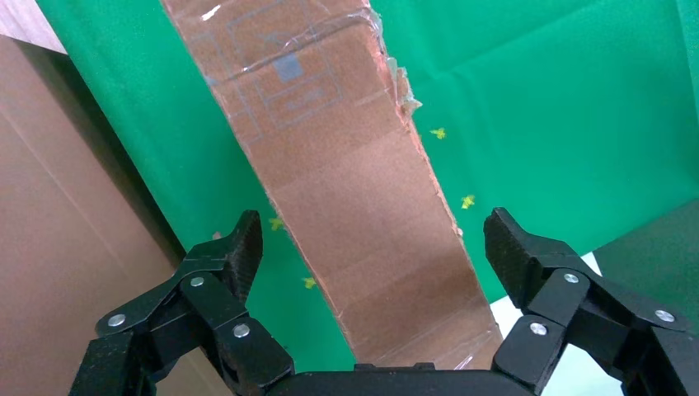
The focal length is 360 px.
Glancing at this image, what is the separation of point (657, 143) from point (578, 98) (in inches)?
5.02

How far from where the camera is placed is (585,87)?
0.381m

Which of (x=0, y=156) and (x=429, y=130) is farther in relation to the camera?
(x=429, y=130)

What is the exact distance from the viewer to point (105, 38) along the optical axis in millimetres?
284

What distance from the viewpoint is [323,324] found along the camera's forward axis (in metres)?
0.397

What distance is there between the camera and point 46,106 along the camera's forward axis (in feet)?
0.924

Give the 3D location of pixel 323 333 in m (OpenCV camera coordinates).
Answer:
(-0.030, 0.147, 0.400)

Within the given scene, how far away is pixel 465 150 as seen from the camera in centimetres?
37.5

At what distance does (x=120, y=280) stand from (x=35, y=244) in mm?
68

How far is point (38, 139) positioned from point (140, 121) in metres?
0.071

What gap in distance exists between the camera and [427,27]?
13.17 inches

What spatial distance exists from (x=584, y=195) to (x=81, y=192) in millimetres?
501

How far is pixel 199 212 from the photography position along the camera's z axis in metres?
0.337

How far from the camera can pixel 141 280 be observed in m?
0.295

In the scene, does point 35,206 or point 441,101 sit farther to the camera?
point 441,101

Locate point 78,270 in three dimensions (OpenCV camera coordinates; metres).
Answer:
(-0.183, 0.046, 0.239)

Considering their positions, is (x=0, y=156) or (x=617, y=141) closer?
(x=0, y=156)

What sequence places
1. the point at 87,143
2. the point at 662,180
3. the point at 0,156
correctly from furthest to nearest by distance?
the point at 662,180 > the point at 87,143 > the point at 0,156

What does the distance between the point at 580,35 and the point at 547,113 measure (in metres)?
0.082

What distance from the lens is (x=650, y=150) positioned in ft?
1.367

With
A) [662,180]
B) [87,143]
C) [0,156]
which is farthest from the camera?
[662,180]

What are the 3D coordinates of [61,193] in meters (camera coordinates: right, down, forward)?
(-0.207, -0.006, 0.255)

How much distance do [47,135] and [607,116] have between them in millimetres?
533
